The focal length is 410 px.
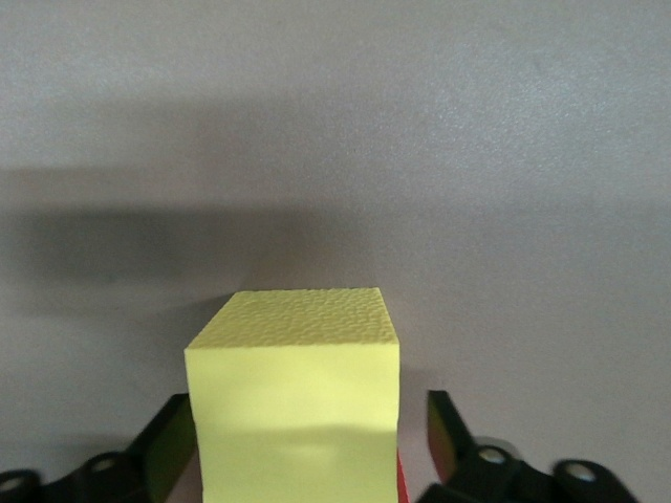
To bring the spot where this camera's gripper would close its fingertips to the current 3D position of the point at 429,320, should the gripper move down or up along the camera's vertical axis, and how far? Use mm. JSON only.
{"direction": "up", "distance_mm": 31}

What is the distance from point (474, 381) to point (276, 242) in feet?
0.350

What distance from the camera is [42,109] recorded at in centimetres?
15.7

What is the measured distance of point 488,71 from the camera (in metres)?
0.156

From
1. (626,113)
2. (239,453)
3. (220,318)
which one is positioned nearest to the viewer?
(239,453)

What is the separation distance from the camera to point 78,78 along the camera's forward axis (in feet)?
0.507

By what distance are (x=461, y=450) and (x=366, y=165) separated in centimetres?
10.5

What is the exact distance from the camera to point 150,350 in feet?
0.572

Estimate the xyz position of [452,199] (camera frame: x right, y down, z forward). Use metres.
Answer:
(0.046, -0.022, 0.165)

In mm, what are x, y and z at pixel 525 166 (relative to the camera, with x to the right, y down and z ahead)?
(76, -35, 163)

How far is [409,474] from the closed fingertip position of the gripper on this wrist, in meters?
0.067

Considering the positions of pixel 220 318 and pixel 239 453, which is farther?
pixel 220 318

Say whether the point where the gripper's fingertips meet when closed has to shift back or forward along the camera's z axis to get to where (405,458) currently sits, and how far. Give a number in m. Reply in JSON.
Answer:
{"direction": "forward", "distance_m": 0.023}

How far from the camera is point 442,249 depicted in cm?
16.8

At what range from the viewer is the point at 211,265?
16.8 cm

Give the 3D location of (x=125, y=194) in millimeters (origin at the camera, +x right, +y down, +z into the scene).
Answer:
(-86, -24, 163)

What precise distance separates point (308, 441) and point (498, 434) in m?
0.111

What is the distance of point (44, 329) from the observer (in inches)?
6.83

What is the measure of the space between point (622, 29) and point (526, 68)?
0.038 meters

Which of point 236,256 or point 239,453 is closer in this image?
point 239,453

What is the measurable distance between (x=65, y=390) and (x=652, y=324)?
0.851 feet

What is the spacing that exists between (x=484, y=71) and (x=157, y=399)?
19.3 cm

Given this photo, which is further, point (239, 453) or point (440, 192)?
point (440, 192)

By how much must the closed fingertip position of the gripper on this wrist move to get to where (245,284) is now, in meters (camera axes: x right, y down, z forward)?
(-0.028, -0.047, 0.006)

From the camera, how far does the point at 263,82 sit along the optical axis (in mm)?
155

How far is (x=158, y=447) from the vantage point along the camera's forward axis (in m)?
0.119

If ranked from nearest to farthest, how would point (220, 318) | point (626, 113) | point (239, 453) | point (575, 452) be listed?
point (239, 453) → point (220, 318) → point (626, 113) → point (575, 452)
